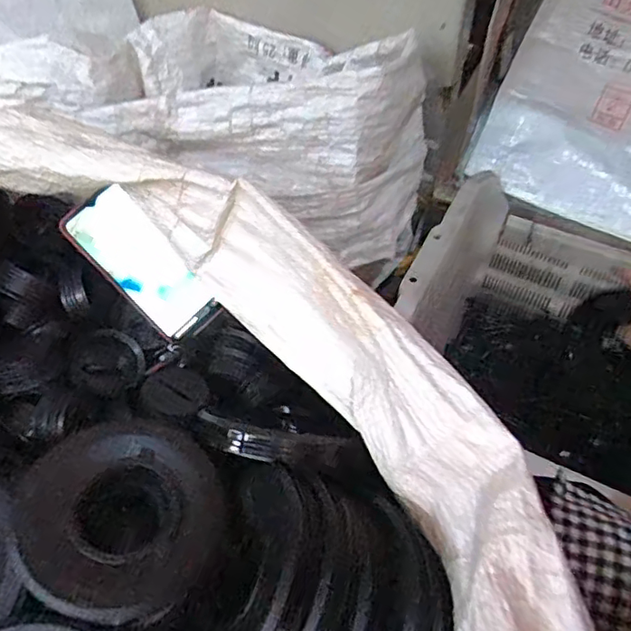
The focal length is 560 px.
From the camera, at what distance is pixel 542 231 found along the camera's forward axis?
2.836ft

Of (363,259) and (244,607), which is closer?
(244,607)

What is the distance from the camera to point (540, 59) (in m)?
0.878

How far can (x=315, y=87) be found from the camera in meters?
0.618

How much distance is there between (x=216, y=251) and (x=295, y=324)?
8.9cm

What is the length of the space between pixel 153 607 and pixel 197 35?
0.905m

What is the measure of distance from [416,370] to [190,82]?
2.782ft

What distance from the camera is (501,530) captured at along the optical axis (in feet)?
1.015

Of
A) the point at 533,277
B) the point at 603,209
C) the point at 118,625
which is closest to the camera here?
the point at 118,625

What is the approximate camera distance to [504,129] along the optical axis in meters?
0.874

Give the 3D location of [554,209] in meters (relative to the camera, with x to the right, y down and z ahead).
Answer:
(0.364, -0.162, 0.856)

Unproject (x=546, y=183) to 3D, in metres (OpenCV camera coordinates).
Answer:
(0.353, -0.201, 0.861)

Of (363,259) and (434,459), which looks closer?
(434,459)

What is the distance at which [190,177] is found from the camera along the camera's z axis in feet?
1.376

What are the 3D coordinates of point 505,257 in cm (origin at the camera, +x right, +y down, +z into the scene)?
(31.9, -9.8, 94.2)

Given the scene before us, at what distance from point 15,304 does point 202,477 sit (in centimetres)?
25.9

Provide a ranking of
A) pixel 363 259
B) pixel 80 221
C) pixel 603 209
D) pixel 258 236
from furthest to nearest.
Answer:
pixel 603 209, pixel 363 259, pixel 80 221, pixel 258 236

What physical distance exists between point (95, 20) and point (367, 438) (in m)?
0.913

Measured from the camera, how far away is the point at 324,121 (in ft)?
2.096

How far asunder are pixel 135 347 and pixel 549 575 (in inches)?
15.54

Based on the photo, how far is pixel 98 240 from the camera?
0.539 metres

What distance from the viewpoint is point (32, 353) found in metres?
0.502
